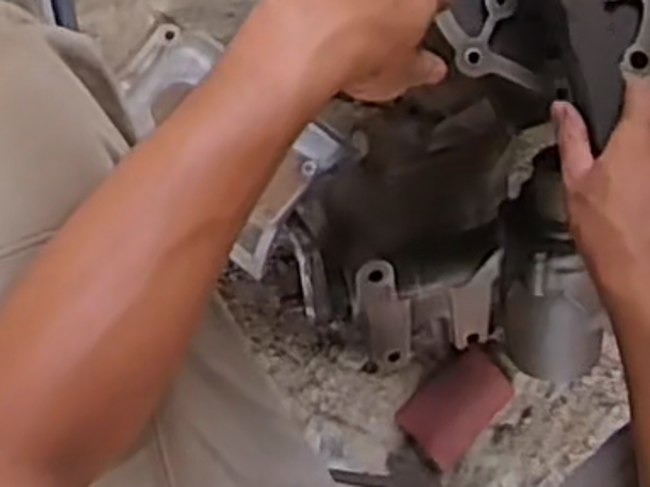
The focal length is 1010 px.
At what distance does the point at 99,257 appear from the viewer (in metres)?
0.391

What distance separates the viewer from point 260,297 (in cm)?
88.6

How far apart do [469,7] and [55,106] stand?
1.126 feet

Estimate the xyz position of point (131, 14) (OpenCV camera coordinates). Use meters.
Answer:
(-0.167, -0.198, 0.867)

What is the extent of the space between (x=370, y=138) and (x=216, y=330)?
0.395m

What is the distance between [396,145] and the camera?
2.907ft

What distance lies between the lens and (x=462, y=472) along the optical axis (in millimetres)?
892

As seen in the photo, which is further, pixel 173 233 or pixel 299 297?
pixel 299 297

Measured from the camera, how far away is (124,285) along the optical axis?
390 mm

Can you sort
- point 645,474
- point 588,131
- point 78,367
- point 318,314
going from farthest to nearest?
point 318,314, point 588,131, point 645,474, point 78,367

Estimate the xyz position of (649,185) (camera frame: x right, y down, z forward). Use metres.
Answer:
(0.190, -0.034, 0.596)

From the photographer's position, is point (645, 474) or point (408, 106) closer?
point (645, 474)

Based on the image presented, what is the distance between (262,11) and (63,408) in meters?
0.194

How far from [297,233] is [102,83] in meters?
0.356

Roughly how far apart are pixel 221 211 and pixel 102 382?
0.278 ft

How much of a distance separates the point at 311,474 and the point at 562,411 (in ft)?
1.399

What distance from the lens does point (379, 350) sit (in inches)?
34.43

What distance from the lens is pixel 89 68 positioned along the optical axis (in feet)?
1.535

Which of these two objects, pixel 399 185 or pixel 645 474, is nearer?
pixel 645 474

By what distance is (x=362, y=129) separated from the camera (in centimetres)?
88.9

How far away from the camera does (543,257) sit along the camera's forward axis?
2.546 ft

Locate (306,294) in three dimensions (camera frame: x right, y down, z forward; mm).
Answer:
(-15, 42, 832)

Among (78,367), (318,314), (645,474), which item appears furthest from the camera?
(318,314)
